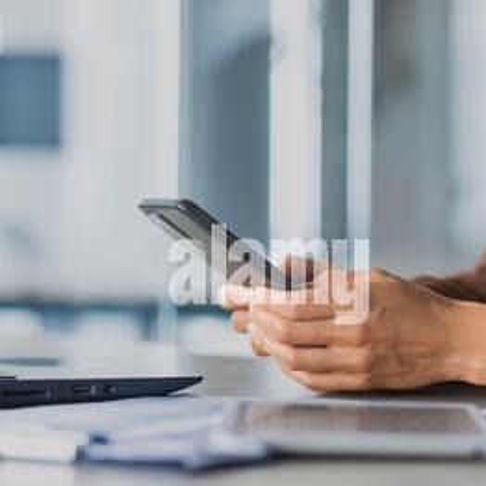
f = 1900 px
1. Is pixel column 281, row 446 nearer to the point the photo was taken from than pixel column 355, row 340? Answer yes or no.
Yes.
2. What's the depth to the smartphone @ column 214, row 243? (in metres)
About 1.31 m.
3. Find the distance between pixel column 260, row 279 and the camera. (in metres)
About 1.36 m.
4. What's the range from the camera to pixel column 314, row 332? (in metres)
About 1.33 m.
